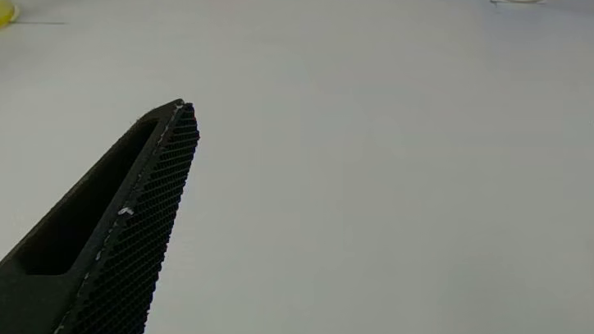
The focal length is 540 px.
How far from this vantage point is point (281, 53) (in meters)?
0.421

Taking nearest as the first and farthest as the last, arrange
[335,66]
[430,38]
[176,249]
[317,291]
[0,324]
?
1. [0,324]
2. [317,291]
3. [176,249]
4. [335,66]
5. [430,38]

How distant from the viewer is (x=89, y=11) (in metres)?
0.491

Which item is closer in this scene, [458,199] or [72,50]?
[458,199]

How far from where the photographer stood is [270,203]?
0.985 feet

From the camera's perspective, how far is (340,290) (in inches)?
10.03

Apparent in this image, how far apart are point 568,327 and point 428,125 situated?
0.508ft

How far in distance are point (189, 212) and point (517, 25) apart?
325 mm

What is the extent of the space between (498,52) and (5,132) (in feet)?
1.172

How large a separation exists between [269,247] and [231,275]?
0.024m

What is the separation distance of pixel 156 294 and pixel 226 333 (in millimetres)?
40

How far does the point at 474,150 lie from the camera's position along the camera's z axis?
1.063ft

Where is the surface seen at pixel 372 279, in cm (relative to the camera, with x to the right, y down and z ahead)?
(3.7, 5.4, 25.8)

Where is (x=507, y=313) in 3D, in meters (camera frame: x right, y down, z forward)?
(0.097, 0.067, 0.239)

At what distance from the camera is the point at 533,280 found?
25.1 cm

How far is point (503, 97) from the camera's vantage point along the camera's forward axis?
1.197ft

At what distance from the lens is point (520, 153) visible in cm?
32.0

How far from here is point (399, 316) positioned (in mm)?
243

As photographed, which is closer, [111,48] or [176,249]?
[176,249]

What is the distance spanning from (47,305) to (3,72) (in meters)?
0.395

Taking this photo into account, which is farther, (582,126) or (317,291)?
(582,126)

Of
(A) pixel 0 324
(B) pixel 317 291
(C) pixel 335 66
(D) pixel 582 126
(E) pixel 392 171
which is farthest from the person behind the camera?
(C) pixel 335 66

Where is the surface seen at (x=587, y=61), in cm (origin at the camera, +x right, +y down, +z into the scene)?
(23.0, -8.3, 39.6)
